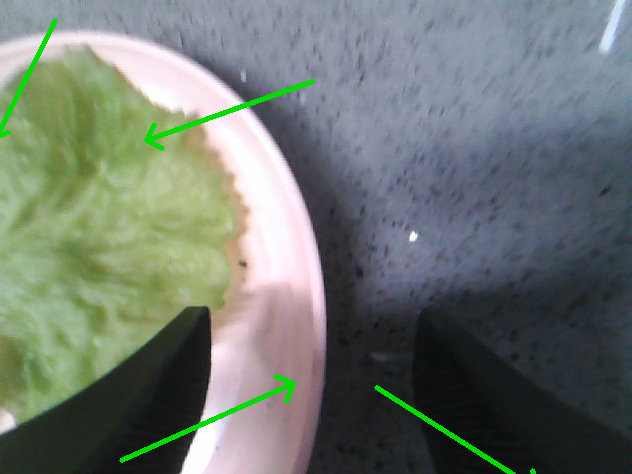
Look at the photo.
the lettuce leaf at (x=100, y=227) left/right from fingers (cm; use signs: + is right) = -6.7
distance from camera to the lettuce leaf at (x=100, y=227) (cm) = 15.5
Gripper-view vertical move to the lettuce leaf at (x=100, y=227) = up
